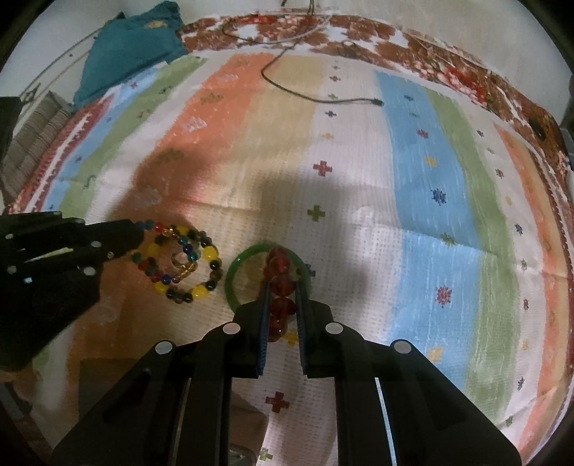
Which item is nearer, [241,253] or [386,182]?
[241,253]

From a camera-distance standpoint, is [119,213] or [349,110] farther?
[349,110]

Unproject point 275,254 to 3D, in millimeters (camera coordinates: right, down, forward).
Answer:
(-7, 12, 136)

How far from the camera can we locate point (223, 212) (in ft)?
0.687

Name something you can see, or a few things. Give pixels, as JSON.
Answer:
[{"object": "metal ring", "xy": [178, 259]}, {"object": "bangle", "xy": [233, 283]}, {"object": "red bead bracelet", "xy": [278, 283]}]

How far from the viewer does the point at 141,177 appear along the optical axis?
0.228 m

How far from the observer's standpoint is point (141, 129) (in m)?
0.271

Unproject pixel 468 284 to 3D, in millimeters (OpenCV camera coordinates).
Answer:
(192, 53, 169)

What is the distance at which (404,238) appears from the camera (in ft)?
0.614

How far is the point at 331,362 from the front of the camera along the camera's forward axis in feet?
0.219

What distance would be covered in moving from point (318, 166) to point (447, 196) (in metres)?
0.163

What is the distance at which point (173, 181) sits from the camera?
22.5cm

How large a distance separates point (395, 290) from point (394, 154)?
167 millimetres

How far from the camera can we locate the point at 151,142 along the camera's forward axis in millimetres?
255

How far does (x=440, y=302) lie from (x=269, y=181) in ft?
0.689

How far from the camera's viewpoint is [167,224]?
0.672 ft

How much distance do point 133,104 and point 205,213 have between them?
0.363 metres

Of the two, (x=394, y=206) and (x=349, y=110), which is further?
(x=349, y=110)
